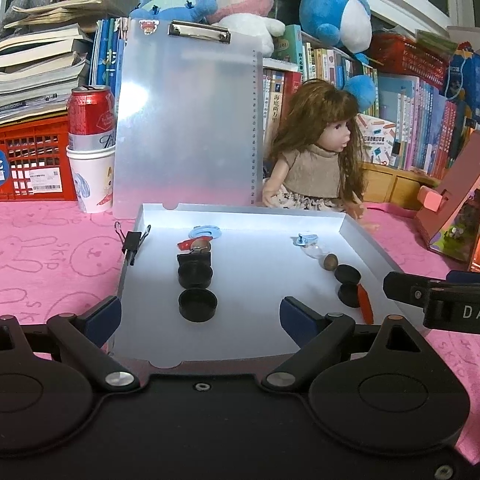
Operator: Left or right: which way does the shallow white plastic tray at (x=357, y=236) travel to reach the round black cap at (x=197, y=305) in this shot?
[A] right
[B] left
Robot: B
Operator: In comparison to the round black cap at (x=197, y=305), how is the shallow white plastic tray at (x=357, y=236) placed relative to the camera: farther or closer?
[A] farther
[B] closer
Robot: A
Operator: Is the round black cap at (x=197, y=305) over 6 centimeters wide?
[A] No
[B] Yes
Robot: A
